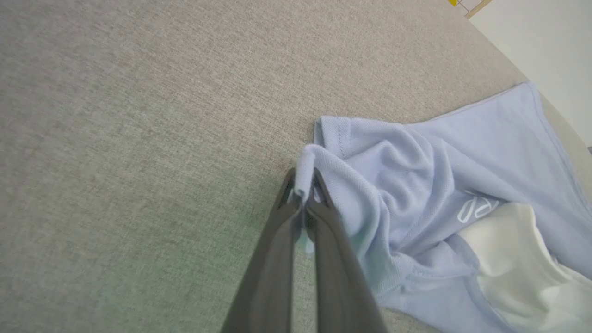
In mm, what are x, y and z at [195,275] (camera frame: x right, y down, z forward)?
(-49, 58, 109)

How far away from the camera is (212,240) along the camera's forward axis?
0.372 ft

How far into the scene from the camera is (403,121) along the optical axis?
0.579ft

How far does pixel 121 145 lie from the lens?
106 mm

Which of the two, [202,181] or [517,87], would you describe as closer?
[202,181]

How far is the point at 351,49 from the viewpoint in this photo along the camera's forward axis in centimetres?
17.4

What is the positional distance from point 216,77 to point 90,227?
3.76 inches

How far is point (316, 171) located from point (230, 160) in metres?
0.052

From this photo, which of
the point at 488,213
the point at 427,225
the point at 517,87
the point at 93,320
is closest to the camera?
the point at 93,320

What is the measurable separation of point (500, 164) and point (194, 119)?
0.277 metres

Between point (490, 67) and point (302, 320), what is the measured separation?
357 millimetres

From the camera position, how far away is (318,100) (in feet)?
0.495

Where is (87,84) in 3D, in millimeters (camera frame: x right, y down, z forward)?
(-101, -35, 104)

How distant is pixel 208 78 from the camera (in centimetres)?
12.7

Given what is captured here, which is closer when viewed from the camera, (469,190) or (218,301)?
(218,301)

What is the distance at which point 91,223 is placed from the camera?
0.097 metres

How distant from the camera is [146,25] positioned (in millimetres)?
120

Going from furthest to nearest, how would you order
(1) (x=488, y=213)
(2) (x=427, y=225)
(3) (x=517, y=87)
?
(3) (x=517, y=87), (1) (x=488, y=213), (2) (x=427, y=225)

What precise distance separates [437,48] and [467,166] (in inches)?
5.11

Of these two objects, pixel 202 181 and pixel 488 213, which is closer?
pixel 202 181

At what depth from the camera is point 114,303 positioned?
0.318 ft

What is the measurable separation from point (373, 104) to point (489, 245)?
0.135 m

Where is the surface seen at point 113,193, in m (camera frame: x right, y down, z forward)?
(-0.084, 0.017, 0.102)
